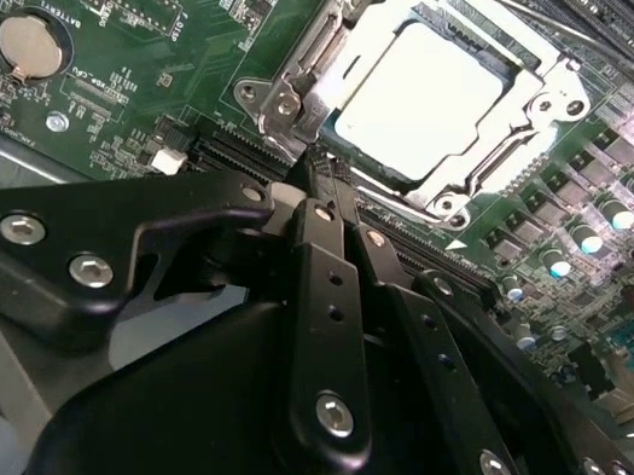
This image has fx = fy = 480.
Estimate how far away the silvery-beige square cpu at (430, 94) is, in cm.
14.8
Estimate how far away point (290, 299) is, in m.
0.087
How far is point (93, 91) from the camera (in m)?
0.163
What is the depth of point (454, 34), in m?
0.142
